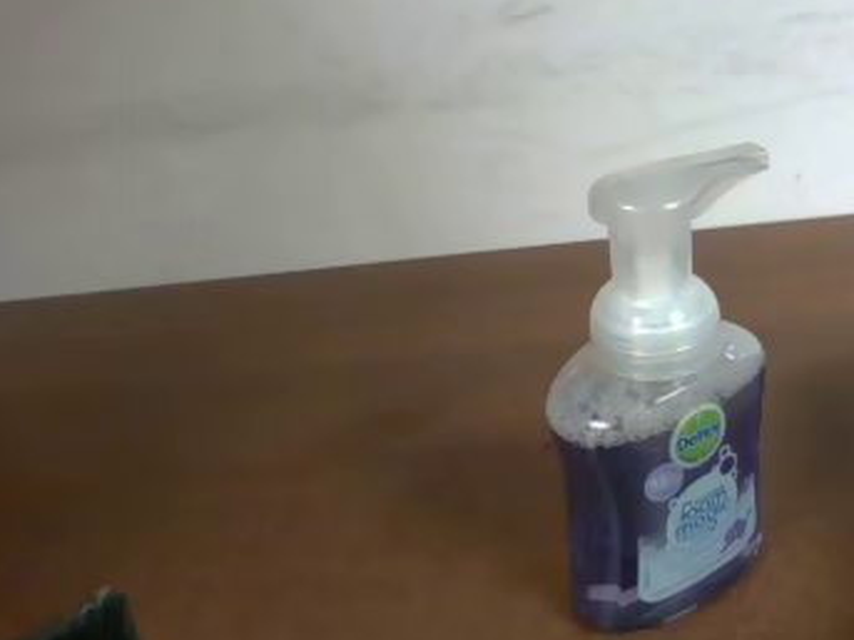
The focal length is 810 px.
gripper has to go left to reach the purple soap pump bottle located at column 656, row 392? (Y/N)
N
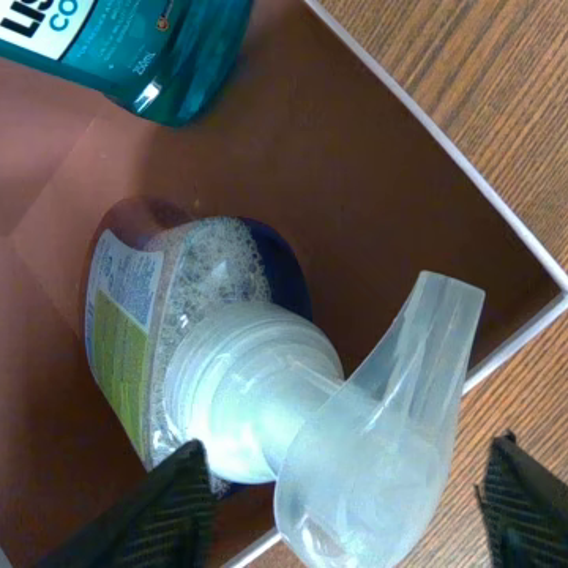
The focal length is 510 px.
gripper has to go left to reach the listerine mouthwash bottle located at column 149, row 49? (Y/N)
Y
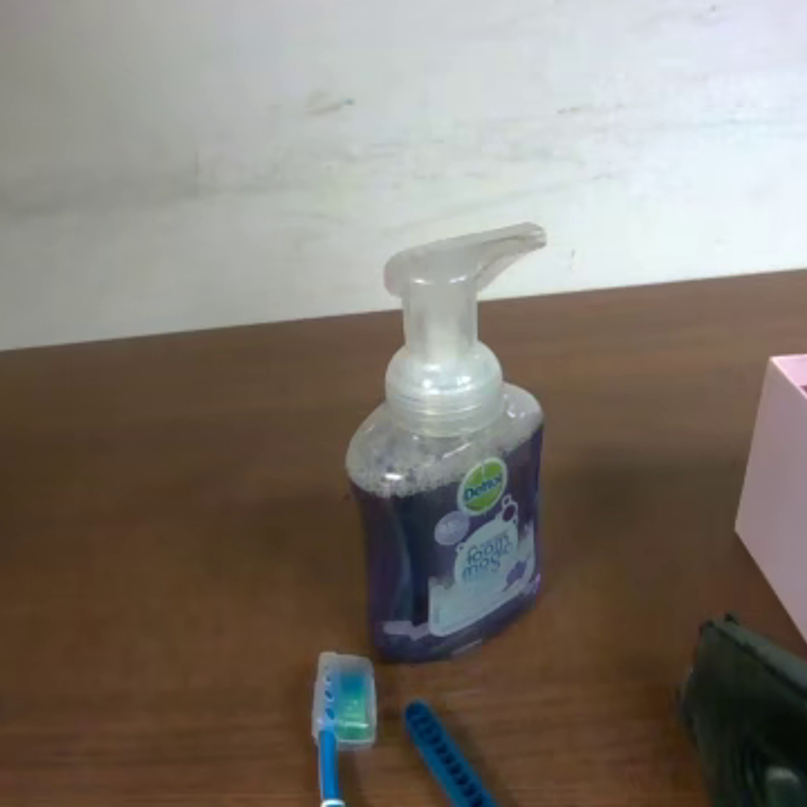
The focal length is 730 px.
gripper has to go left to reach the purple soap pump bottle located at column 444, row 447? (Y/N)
N
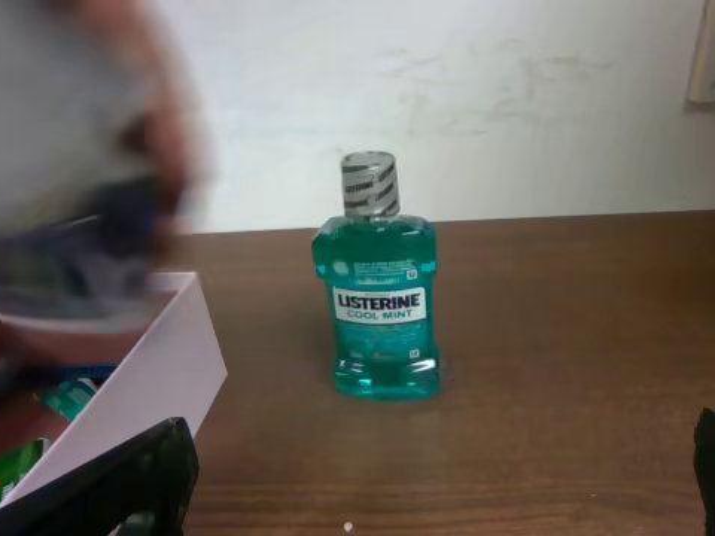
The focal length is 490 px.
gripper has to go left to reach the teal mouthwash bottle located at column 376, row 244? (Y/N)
Y
